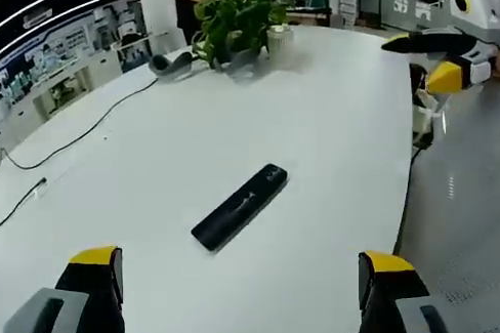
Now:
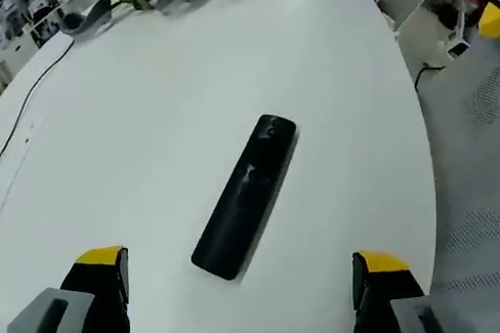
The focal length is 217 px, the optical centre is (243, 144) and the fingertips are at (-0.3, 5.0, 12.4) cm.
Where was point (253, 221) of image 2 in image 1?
[235, 224]
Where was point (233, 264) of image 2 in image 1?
[214, 243]
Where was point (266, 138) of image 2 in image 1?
[266, 178]
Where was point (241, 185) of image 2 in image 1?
[241, 203]
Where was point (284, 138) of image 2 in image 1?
[277, 181]
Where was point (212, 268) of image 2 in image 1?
[203, 241]
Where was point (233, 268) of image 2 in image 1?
[214, 245]
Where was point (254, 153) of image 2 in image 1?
[255, 185]
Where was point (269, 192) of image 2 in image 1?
[253, 210]
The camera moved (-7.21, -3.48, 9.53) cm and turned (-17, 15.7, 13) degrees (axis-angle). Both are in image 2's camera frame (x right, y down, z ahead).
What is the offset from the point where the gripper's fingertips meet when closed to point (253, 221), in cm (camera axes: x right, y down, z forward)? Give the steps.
Match in image 1: (235, 224)
Lens distortion: small
With the camera's turn undone = (235, 224) rotated by (17, -15.7, -13) degrees = (187, 165)
Shift in x = 187 - 253 = -66 px
Pixels from centre = 187 - 243 = -56 px
Depth = (focal length * move right - pixels from centre * move ahead) / shift = (217 * (-7.21) - (-56) * 9.53) / (-66) = (-1564.57 - (-533.68)) / (-66) = -1030.89 / (-66) = 15.6 cm
Right of the camera: about 0.8 cm
Down from the camera: about 5.9 cm
From the fingertips = (right, down, depth) - fingertips = (0.8, 5.9, 15.6) - (-0.3, 5.0, 12.4) = (1.1, 0.9, 3.2) cm
Is that point where the fingertips would close? no
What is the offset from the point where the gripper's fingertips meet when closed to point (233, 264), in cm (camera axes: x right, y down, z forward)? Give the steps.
Match in image 1: (214, 243)
Lens distortion: significant, but it mostly cancels in the depth
With the camera's turn undone = (214, 243) rotated by (17, -15.7, -13) degrees = (171, 187)
Shift in y = 187 - 264 = -77 px
Pixels from centre = 187 - 144 = 43 px
Depth = (focal length * move down - pixels from centre * move ahead) / shift = (217 * (-3.48) - 43 * 9.53) / (-77) = (-755.16 - 409.79) / (-77) = -1164.95 / (-77) = 15.1 cm
Right of the camera: about -0.8 cm
Down from the camera: about 9.5 cm
From the fingertips = (right, down, depth) - fingertips = (-0.8, 9.5, 15.1) - (-0.3, 5.0, 12.4) = (-0.5, 4.5, 2.7) cm
Is that point where the fingertips would close? no
